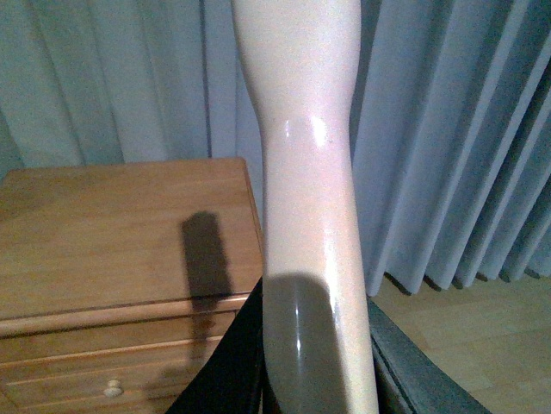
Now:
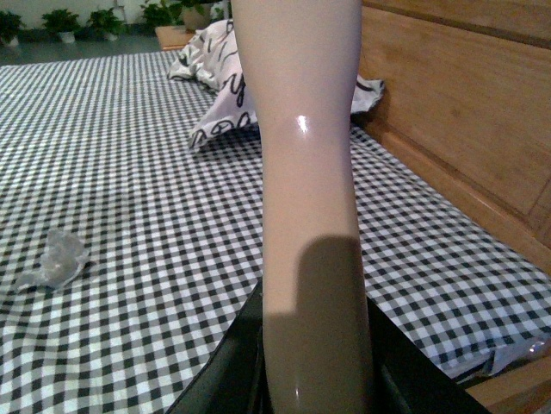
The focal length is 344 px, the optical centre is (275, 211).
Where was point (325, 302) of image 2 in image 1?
moved
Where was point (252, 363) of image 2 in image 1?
on the gripper
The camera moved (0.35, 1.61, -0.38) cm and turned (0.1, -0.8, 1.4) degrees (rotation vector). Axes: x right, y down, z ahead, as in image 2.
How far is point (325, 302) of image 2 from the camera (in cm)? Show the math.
Same point in image 1: it moved, so can't triangulate
Depth by eye: about 7.0 cm
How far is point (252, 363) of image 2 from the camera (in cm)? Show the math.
Same point in image 1: it moves with the camera, so can't triangulate
Depth by eye: about 6.6 cm
